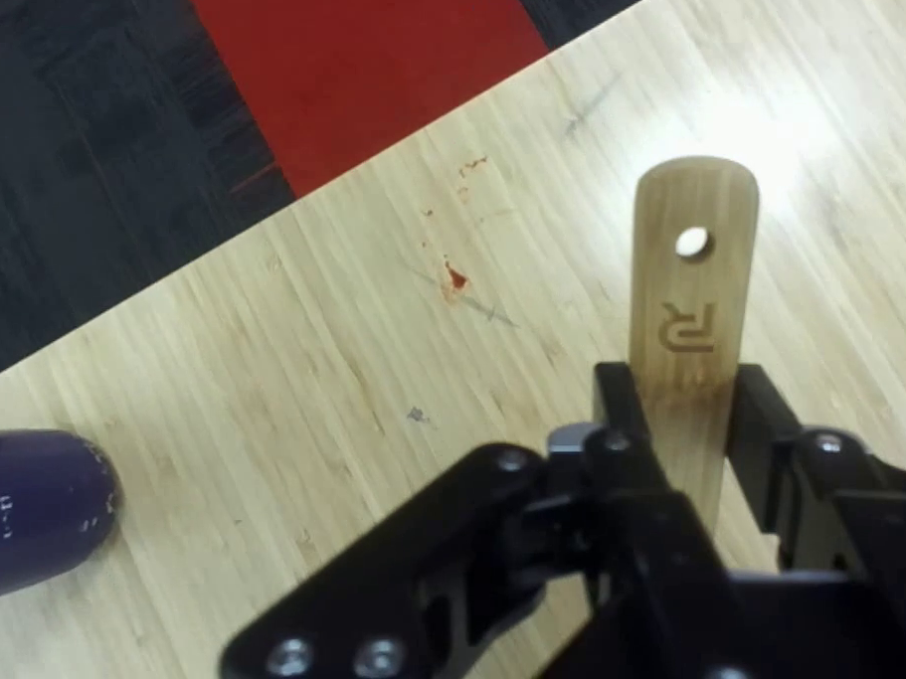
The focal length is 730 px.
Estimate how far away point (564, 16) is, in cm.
126.4
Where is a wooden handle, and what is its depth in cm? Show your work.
Location: (697, 193)
Opposite edges: (630, 337), (739, 346)
Size in the image = √((739 - 630)² + (346 - 337)²) = 109 px
Actual size ≈ 2.4 cm
Depth = focal length · actual size / size in the image = 730 · 2.4 / 109 = 16.1 cm
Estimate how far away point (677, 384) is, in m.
0.162
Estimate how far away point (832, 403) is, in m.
0.329
